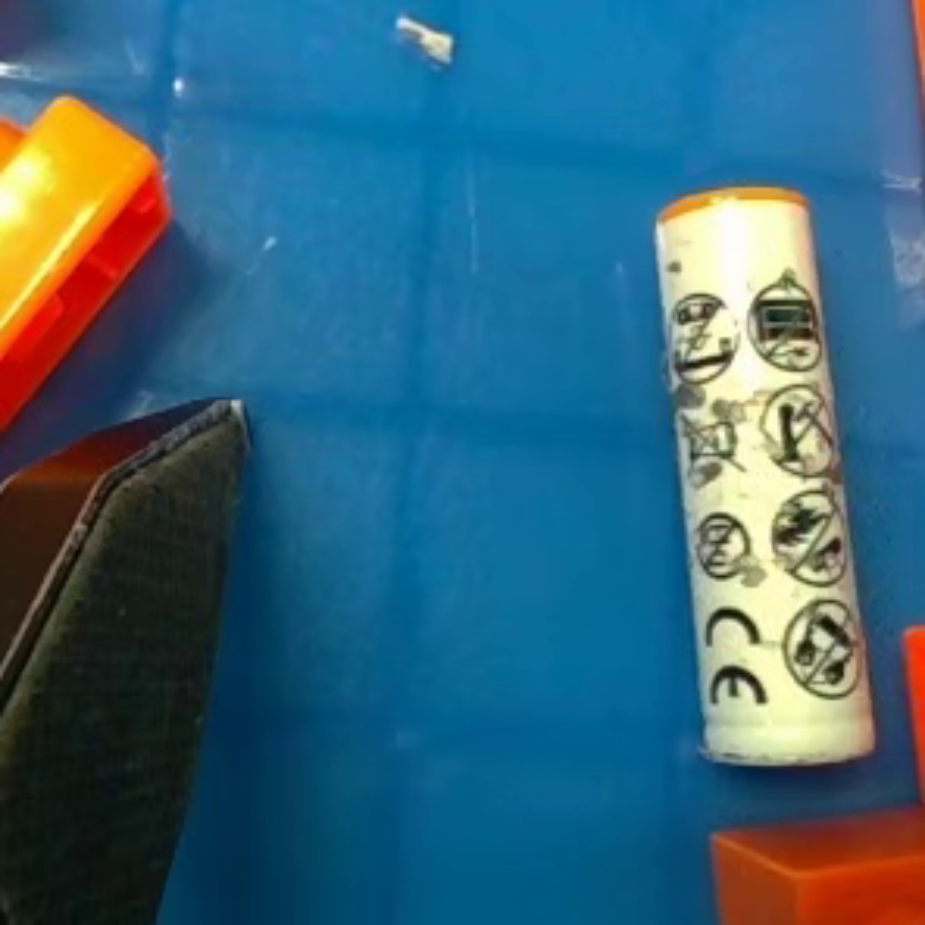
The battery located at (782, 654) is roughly 1.3 centimeters across.
